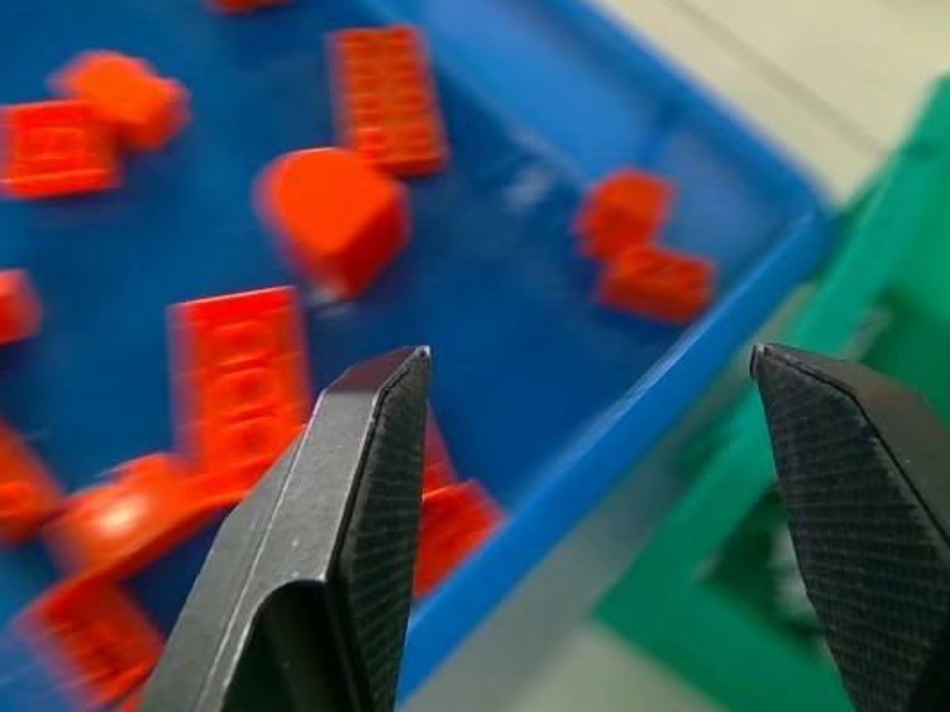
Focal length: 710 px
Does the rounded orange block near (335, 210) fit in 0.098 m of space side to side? Yes
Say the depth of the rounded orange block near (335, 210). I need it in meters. Approx. 0.209 m
